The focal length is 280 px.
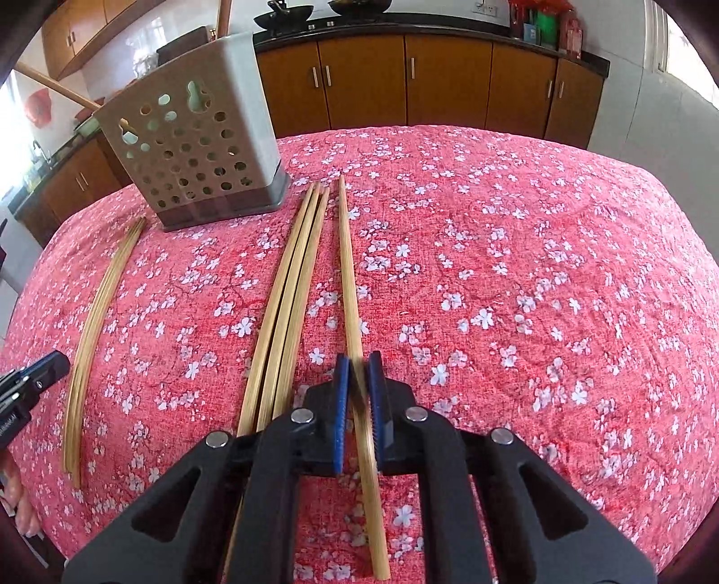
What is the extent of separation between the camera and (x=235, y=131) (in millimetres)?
150

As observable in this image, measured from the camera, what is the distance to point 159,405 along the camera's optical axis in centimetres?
12.0

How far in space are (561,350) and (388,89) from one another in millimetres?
1335

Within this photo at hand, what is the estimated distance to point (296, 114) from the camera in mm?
1130

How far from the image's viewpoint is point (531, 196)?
0.651ft

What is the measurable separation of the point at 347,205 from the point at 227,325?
120 millimetres

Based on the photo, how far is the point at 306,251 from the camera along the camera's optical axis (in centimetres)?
17.0

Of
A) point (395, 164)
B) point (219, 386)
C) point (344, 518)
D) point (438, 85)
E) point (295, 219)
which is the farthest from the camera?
point (438, 85)

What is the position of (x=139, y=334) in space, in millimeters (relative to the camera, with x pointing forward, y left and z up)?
(148, 154, -30)

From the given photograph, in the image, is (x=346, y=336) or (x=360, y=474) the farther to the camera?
(x=346, y=336)

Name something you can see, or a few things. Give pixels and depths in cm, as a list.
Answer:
- pink floral-cloth bench (539,269): 15.2 cm
- grey perforated plastic utensil holder (197,148): 15.5 cm

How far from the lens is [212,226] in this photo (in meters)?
0.207

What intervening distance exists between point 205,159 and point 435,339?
0.196 meters

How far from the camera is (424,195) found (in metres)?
0.202

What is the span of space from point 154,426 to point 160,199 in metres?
0.185

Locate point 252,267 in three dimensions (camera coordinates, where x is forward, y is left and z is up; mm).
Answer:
(172, 70, 16)

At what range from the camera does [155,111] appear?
11.9 centimetres

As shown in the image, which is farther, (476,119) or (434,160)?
(476,119)
